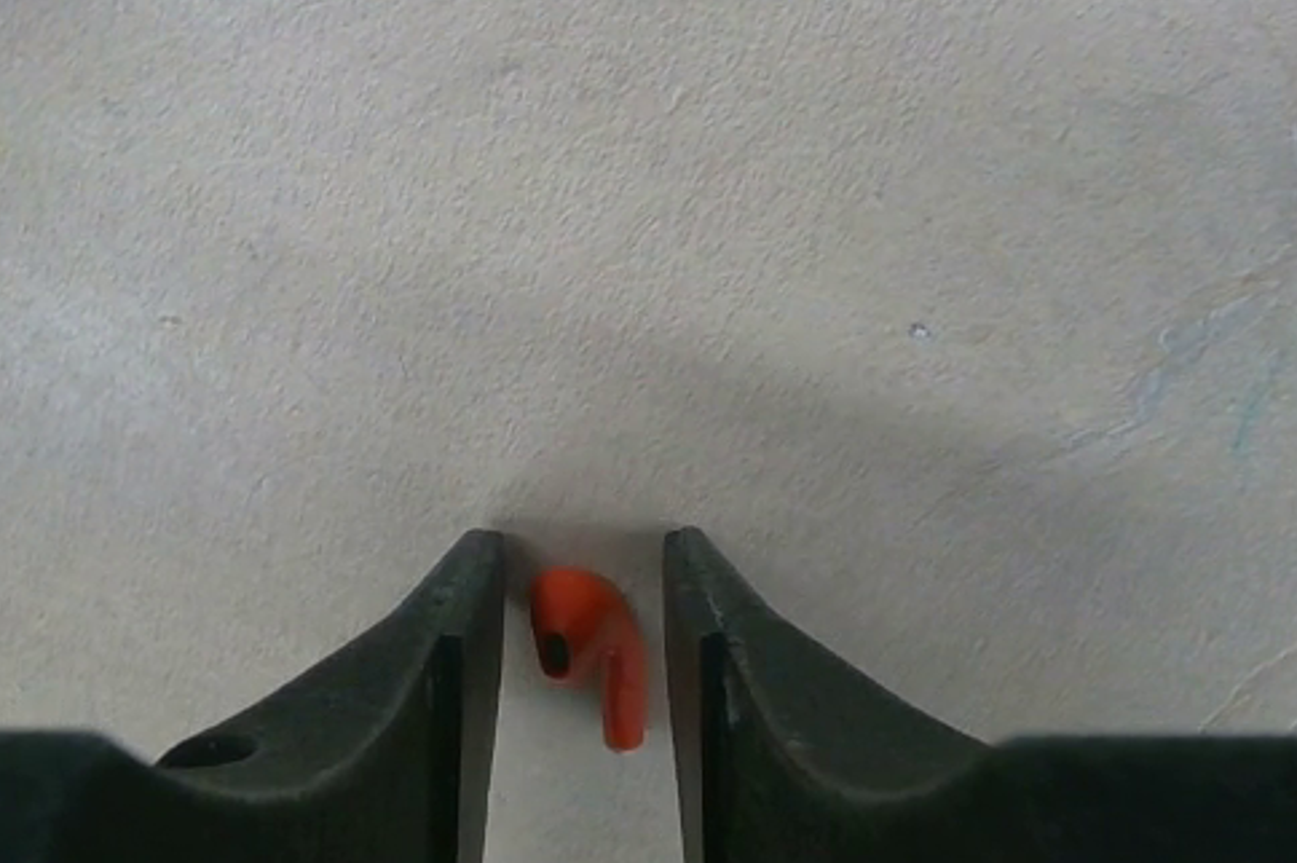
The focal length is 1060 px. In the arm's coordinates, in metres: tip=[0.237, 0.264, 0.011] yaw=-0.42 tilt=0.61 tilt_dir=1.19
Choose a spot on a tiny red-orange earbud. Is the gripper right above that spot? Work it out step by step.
Tiny red-orange earbud: at (582, 615)
Spot straight below the gripper: (584, 544)
Error right in the picture ≈ 0.000 m
Error up in the picture ≈ -0.010 m
Picture right, in the arm's axes = (cos(yaw), sin(yaw)) = (cos(-0.42), sin(-0.42)) = (0.913, -0.408)
Picture up, in the arm's axes = (-sin(yaw), cos(yaw)) = (0.408, 0.913)
Move = error right * picture right + error up * picture up = 0.000 * (0.913, -0.408) + (-0.010) * (0.408, 0.913) = (-0.004, -0.009) m
New position = tip + move = (0.237, 0.264) + (-0.004, -0.009) = (0.233, 0.255) m
Distance to move = sqrt((-0.004)^2 + (-0.009)^2) = 0.010 m
Lined up (within 0.02 m)? 0.010 < 0.02, so yes
